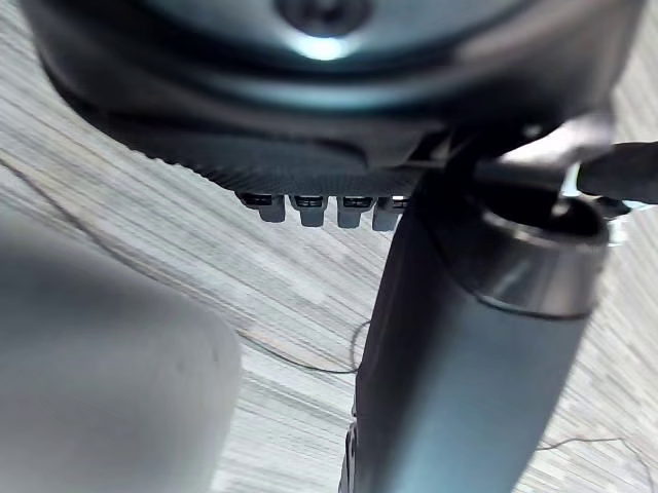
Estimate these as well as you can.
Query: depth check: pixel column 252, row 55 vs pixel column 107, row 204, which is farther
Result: Pixel column 107, row 204.
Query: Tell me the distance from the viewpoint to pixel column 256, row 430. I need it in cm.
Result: Roughly 66.4 centimetres.
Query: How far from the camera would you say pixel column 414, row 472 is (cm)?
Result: Roughly 5.4 centimetres.
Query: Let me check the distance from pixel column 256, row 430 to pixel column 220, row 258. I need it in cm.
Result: Roughly 38.0 centimetres.
